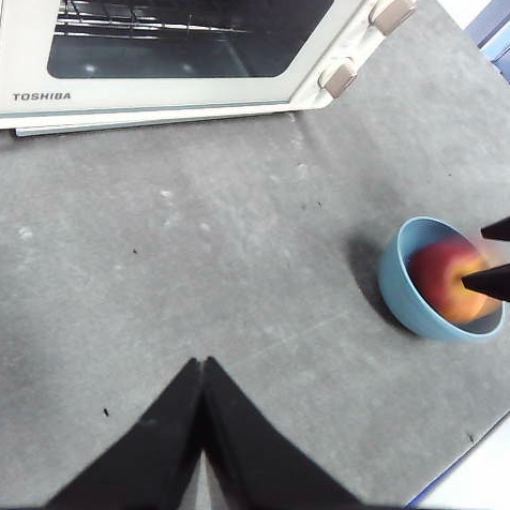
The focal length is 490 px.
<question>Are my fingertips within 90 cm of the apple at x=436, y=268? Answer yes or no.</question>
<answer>Yes</answer>
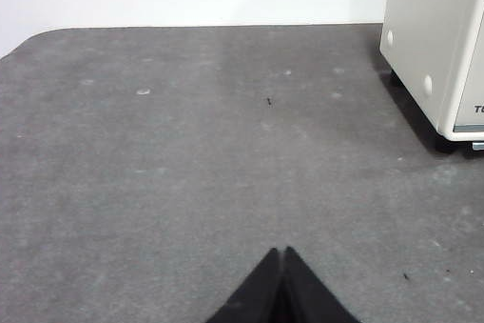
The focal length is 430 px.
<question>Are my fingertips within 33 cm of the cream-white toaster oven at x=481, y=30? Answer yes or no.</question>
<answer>Yes</answer>
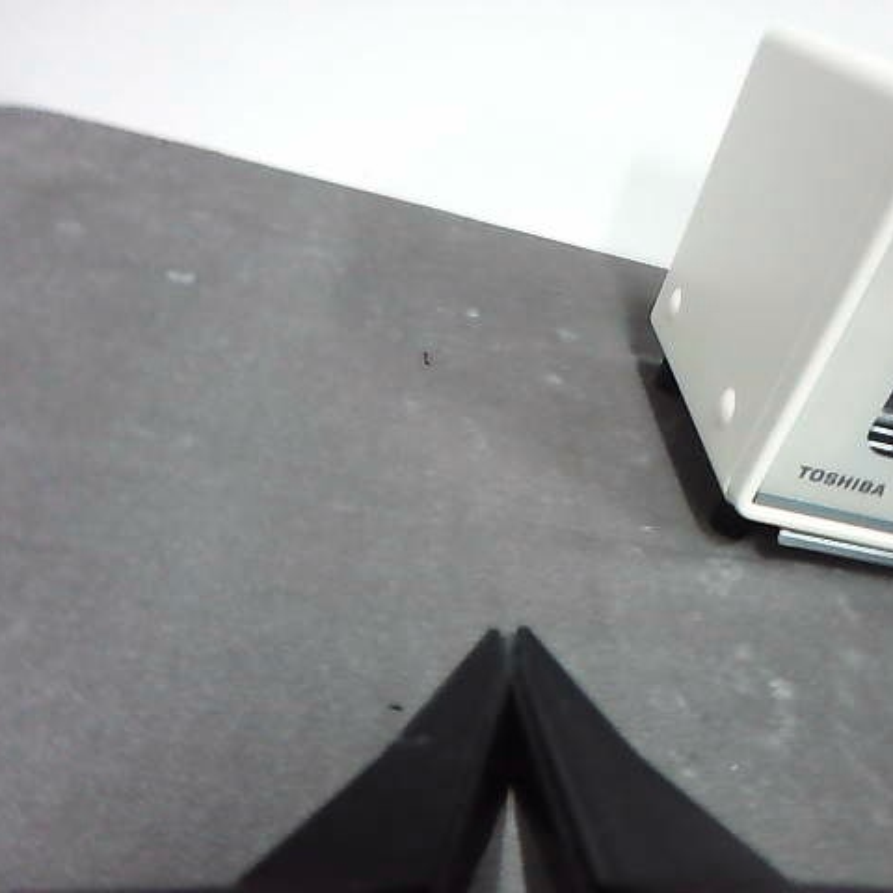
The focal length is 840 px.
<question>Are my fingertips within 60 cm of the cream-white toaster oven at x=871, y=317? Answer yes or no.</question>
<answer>Yes</answer>
